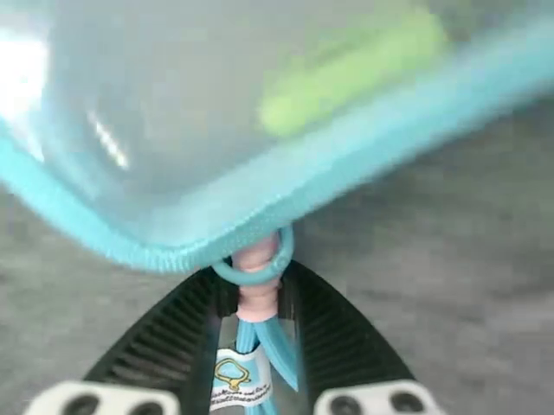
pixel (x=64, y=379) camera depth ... 17 centimeters
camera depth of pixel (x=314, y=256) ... 13 centimeters
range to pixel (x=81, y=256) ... 14 centimeters
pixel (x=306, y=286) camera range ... 12 centimeters
